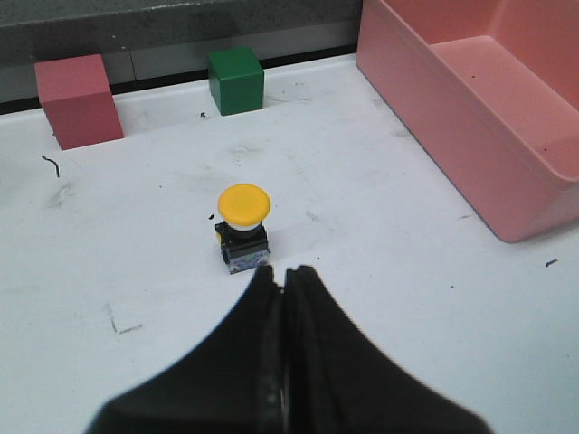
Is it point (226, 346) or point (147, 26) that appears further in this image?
point (147, 26)

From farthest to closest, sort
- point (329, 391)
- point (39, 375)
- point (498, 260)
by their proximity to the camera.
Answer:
point (498, 260)
point (39, 375)
point (329, 391)

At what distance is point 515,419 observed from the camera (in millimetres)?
311

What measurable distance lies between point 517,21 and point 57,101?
0.559 metres

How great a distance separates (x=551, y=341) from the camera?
0.350 meters

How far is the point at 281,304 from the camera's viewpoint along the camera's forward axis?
0.108 meters

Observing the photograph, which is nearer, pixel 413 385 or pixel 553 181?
pixel 413 385

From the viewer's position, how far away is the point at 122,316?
1.092 feet

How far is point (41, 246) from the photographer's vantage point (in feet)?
1.194

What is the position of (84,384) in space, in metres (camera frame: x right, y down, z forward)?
(-0.138, 0.126, 0.301)

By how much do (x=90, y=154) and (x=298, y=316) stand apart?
39.0cm

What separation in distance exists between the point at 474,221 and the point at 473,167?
51 mm

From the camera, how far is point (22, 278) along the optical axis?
34.5 centimetres

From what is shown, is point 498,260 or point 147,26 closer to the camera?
point 498,260

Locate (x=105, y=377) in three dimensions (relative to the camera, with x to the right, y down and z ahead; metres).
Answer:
(-0.126, 0.123, 0.305)

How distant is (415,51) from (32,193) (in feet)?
1.245

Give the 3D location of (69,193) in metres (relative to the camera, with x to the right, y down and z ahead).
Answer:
(-0.197, -0.003, 0.399)

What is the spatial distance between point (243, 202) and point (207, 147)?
15.3 centimetres

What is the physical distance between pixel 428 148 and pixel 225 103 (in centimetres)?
21.8

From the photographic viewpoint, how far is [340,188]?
17.02 inches

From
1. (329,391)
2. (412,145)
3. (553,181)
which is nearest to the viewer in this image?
(329,391)

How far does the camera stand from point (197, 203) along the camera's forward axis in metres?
0.406

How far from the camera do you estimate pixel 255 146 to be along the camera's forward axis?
0.458m
